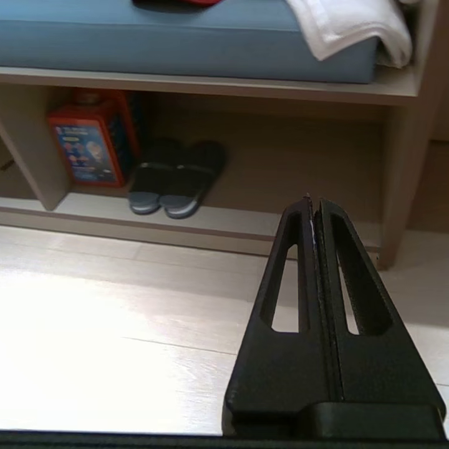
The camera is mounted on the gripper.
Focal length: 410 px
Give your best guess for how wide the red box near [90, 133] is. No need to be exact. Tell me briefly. I'd say 16 cm.
